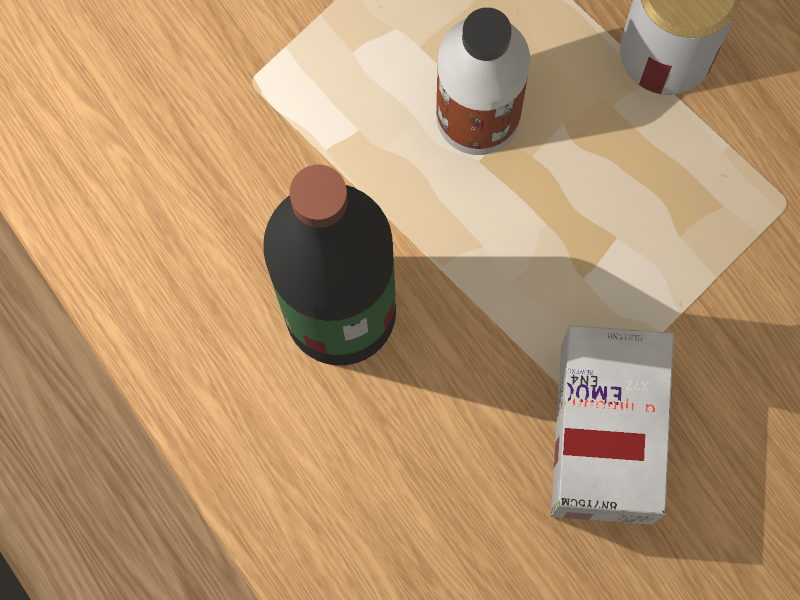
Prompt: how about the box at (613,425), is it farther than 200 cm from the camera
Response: No.

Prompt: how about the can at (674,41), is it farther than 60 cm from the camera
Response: Yes.

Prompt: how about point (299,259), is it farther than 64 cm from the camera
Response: Yes.

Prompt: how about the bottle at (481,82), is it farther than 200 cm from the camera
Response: No.

